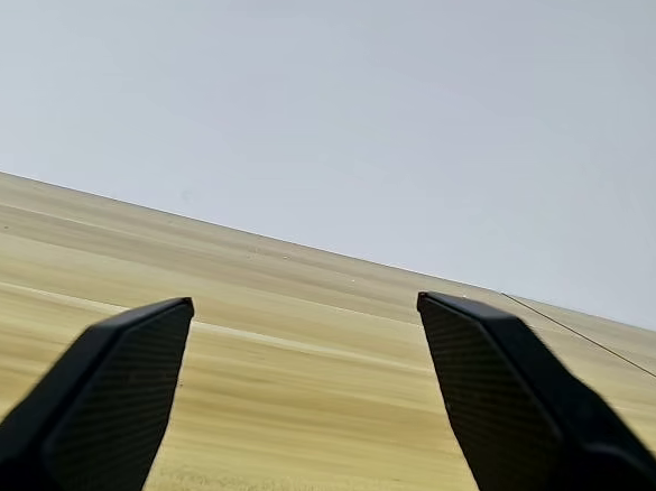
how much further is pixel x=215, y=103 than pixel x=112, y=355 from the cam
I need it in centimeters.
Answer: 47.1 centimetres.
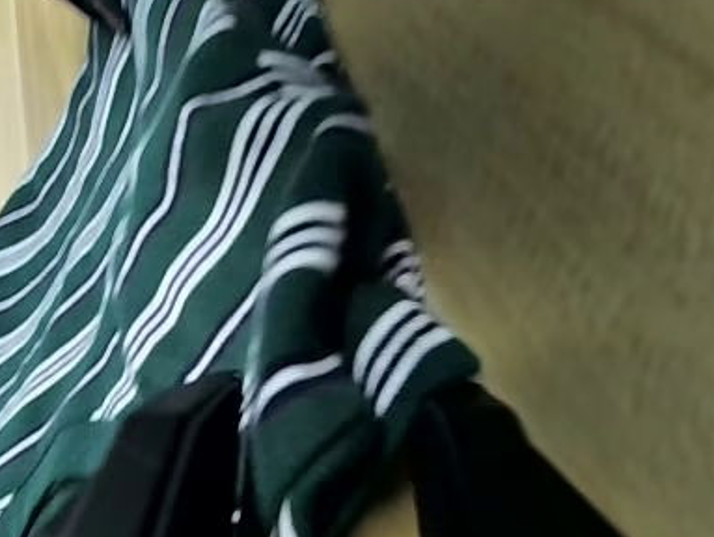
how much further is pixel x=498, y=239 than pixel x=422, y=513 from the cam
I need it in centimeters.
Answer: 3.6 centimetres.
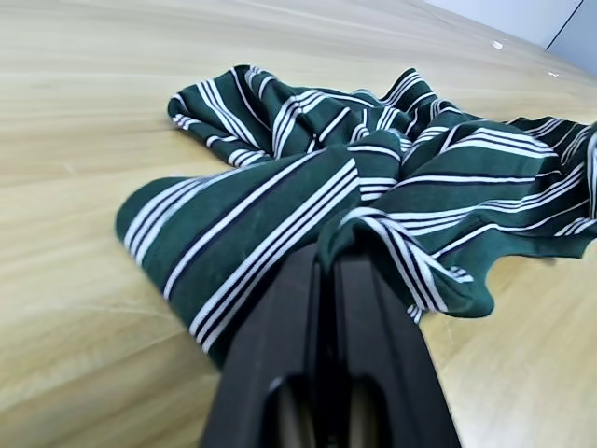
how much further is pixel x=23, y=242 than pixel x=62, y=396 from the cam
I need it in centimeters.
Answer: 2.1 centimetres.
